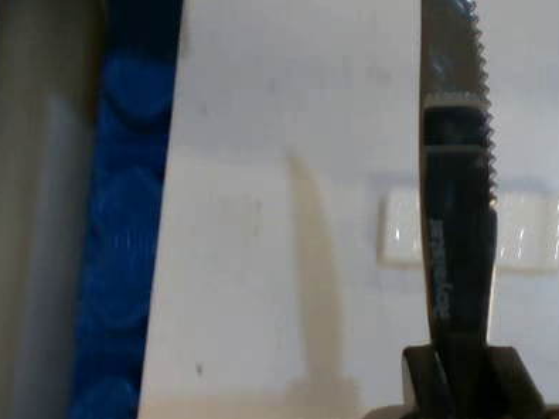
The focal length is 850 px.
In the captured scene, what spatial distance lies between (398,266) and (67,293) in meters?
0.398

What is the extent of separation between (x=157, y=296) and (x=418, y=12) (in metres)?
0.173

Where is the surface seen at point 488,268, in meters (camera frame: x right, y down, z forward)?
(0.042, 0.012, 0.170)

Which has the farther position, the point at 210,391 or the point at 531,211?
the point at 210,391

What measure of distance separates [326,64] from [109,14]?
0.309 meters

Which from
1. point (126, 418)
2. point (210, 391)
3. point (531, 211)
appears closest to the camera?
point (531, 211)

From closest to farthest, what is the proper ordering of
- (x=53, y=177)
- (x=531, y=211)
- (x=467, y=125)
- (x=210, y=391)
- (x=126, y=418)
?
(x=467, y=125), (x=531, y=211), (x=210, y=391), (x=126, y=418), (x=53, y=177)

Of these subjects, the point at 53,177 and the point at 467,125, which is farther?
the point at 53,177

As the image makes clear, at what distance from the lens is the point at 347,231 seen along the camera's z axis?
378 millimetres

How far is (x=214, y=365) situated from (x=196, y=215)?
6.9cm

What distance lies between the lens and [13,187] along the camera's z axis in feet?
2.044

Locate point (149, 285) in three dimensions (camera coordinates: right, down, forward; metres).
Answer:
(-0.093, 0.055, 0.616)

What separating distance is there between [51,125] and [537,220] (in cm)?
42.1

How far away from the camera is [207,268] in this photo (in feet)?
1.272

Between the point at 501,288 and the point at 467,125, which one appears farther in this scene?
the point at 501,288

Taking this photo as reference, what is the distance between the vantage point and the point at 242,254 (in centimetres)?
38.5

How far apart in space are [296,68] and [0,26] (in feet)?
0.655

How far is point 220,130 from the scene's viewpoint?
392mm

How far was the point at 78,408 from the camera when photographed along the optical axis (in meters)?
0.618

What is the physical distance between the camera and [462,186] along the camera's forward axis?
0.166 m

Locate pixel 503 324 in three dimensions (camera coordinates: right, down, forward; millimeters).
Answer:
(95, 49, 361)

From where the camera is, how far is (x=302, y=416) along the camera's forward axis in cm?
37.4

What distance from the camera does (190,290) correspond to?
0.388m
